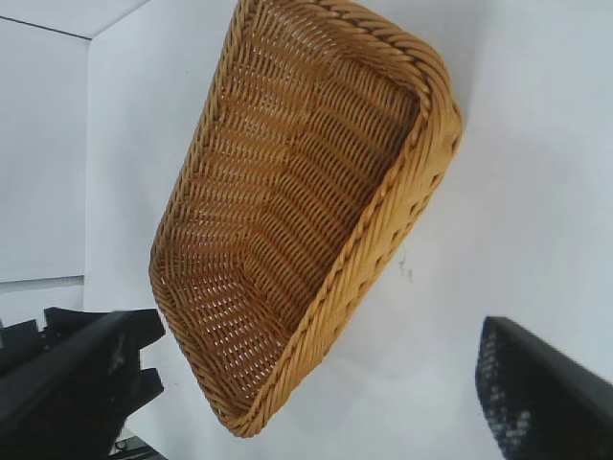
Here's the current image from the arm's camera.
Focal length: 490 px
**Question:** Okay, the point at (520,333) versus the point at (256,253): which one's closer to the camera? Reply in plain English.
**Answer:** That's the point at (520,333).

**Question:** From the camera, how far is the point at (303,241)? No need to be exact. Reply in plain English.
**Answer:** It's about 398 mm away.

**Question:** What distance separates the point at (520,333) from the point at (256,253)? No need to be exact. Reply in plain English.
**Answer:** Around 341 mm, point to point.

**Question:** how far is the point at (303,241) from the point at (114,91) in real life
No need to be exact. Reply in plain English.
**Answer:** Somewhere around 426 mm.

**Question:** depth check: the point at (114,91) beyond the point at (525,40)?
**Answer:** yes

